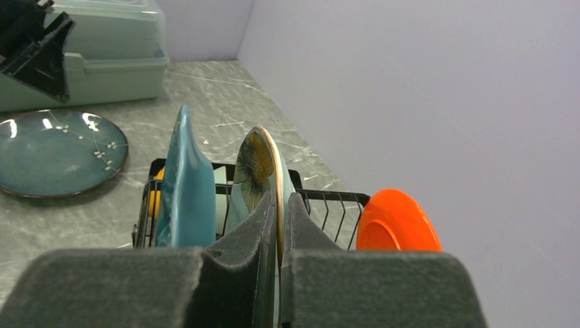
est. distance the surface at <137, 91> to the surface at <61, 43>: 31.2 centimetres
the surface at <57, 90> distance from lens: 40.2 centimetres
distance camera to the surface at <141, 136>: 63.4 centimetres
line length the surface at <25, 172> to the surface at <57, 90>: 18.4 centimetres
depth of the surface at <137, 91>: 67.5 centimetres
